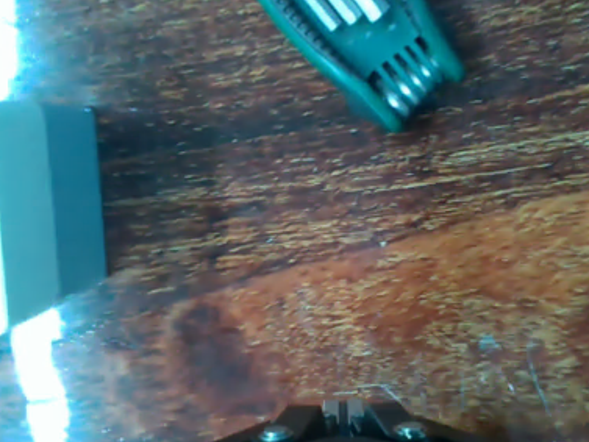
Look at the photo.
The range from the camera to point x=89, y=269 is 27.7 centimeters.
Along the camera's viewing axis, point x=477, y=167 is 26.2 centimeters out.
Point x=219, y=61 lies at roughly 27.2 centimeters from the camera.
Along the camera's viewing axis, point x=213, y=319 is 28.7 centimeters out.
By my estimate, point x=478, y=338 is 27.2 centimeters from the camera.
In camera coordinates, point x=221, y=381 has a depth of 29.1 centimeters.
A straight line from point x=477, y=167 to point x=478, y=338 would be 6.7 centimeters long.
